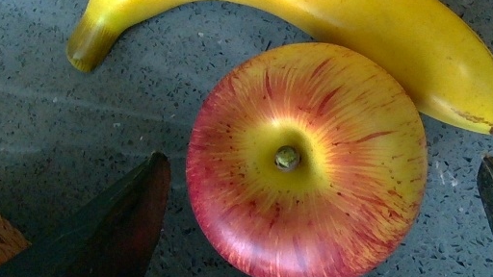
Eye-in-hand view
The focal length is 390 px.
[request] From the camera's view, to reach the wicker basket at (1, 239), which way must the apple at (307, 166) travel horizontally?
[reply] left
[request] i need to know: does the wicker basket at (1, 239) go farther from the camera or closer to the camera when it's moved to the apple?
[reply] closer
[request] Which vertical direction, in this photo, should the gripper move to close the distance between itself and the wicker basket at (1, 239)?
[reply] down
